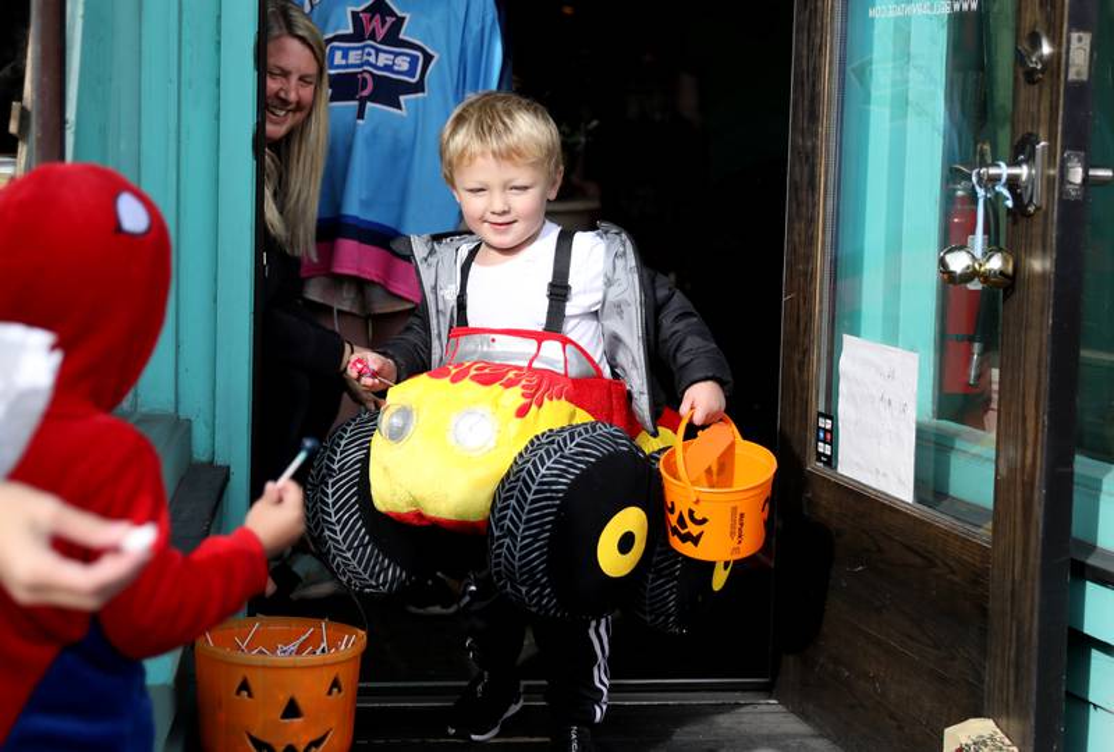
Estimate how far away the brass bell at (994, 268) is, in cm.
252.7
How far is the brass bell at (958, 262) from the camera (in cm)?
258.0
